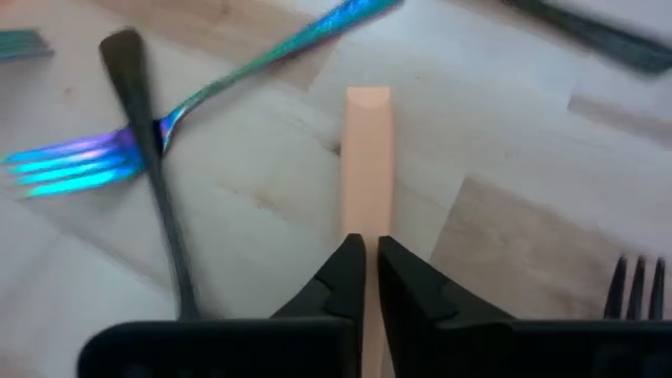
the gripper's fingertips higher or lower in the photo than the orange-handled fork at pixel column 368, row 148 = lower
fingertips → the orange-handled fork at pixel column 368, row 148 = 1.4 inches
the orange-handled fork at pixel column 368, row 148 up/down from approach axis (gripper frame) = up: 1.1 inches
